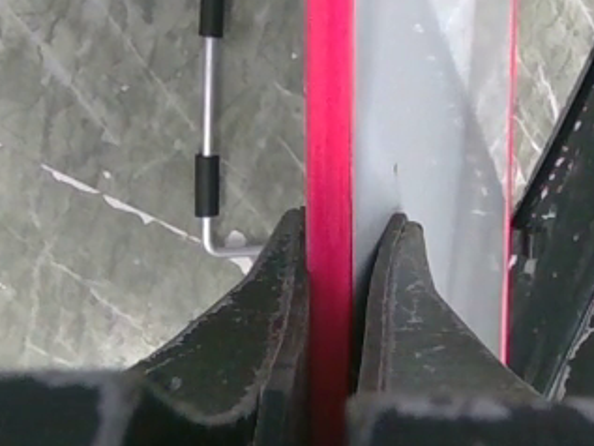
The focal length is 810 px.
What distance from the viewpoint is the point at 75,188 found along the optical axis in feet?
1.117

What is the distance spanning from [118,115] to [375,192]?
0.234 meters

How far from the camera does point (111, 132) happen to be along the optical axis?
34.1 centimetres

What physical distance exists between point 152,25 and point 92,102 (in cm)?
4.0

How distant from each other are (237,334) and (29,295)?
0.876 ft

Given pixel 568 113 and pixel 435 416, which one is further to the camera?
pixel 568 113

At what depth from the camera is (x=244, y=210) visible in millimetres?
368

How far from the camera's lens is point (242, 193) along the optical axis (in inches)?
14.41

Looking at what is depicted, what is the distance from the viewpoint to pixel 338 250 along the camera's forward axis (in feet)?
0.371

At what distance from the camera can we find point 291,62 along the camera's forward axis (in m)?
0.363

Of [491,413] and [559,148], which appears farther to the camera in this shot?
[559,148]

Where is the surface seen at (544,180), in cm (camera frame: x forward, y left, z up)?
(42.4, -13.4, 2.3)

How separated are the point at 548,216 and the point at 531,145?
0.041 m

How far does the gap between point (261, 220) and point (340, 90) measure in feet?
0.865

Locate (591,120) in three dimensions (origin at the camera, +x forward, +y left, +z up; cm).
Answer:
(42.7, -16.2, 5.6)

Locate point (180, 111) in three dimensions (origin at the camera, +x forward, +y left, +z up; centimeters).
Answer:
(35.0, 4.8, 4.8)

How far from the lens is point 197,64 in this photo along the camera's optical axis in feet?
1.142

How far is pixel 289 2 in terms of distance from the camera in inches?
14.07

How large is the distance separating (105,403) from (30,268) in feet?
1.036

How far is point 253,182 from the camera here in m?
0.367
